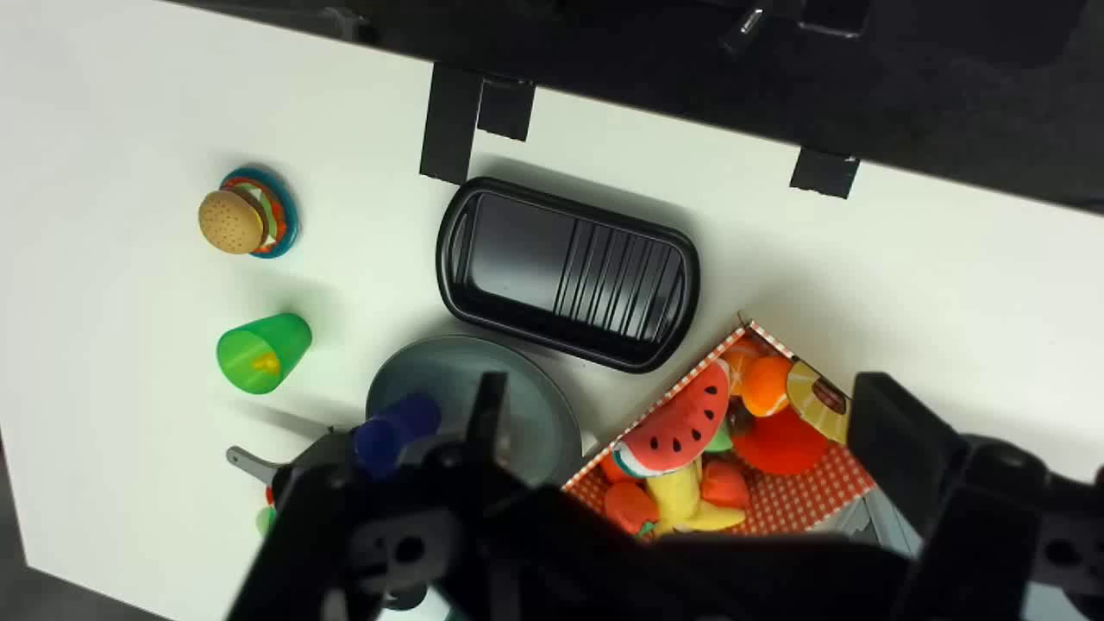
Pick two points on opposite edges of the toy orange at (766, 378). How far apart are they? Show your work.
Actual span: about 5.3 cm
Edge pixels: (762, 417), (769, 356)
Span in the image = sqrt((769 - 762)^2 + (417 - 356)^2) = 61 px
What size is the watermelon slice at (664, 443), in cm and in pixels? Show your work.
Actual span: about 11.4 cm
Edge pixels: (629, 473), (728, 390)
Span in the image = sqrt((728 - 629)^2 + (473 - 390)^2) = 129 px
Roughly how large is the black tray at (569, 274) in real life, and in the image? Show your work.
Actual span: about 25.9 cm
Edge pixels: (438, 239), (693, 312)
Span in the image = sqrt((693 - 438)^2 + (312 - 239)^2) = 265 px
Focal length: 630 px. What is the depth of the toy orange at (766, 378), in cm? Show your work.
Depth = focal length * actual span / span in the image = 630 * 5.3 / 61 = 54.7 cm
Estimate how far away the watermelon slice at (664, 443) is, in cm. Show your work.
Depth = focal length * actual span / span in the image = 630 * 11.4 / 129 = 55.7 cm
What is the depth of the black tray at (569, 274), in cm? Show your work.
Depth = focal length * actual span / span in the image = 630 * 25.9 / 265 = 61.6 cm
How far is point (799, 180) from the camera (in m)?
0.554
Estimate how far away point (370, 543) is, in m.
0.108
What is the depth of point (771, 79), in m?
1.210
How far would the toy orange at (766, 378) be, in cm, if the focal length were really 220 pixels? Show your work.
Depth = focal length * actual span / span in the image = 220 * 5.3 / 61 = 19.1 cm
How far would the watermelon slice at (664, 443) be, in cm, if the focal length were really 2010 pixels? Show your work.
Depth = focal length * actual span / span in the image = 2010 * 11.4 / 129 = 177.6 cm
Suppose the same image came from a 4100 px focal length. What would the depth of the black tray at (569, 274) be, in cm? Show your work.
Depth = focal length * actual span / span in the image = 4100 * 25.9 / 265 = 400.7 cm
